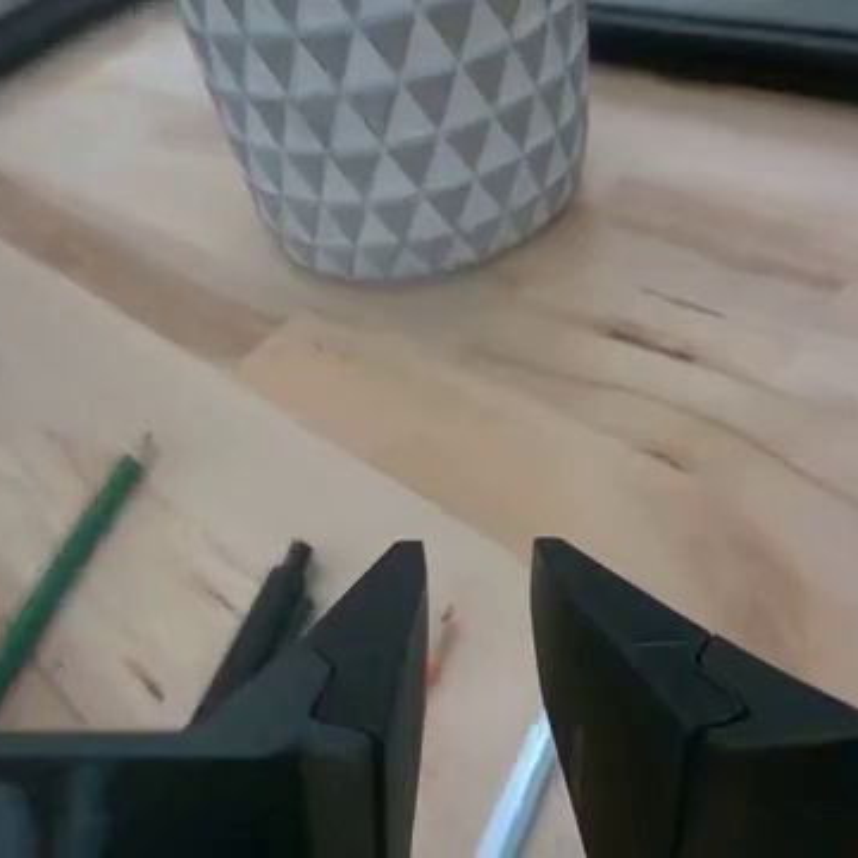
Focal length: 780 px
If we keep only the pixel columns to the right of the white stick located at (515,809)'s center, is the dark pencil located at (272,620)'s center kept?

no

Suppose this photo were printed on window glass so it reads correctly from indoors. Seen from indoors, is the white stick located at (515,809) to the left or right of the dark pencil located at (272,620)?

right

Suppose the gripper picks items starting from the bottom of the frame and working up. Which of the dark pencil located at (272,620) or the white stick located at (515,809) does it pick second?

the dark pencil

